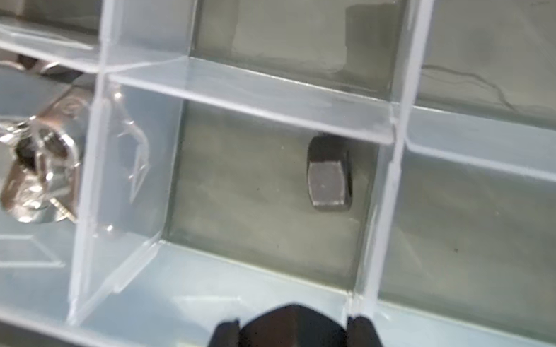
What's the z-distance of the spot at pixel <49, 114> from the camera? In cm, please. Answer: 14.3 cm, roughly.
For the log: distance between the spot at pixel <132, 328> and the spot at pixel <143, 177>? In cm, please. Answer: My estimate is 4.0 cm.
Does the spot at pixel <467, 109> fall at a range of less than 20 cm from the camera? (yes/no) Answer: yes
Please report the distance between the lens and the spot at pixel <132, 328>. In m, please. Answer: About 0.136 m from the camera.
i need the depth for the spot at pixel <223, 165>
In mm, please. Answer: The spot at pixel <223, 165> sits about 174 mm away.
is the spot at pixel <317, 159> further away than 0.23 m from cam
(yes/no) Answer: no
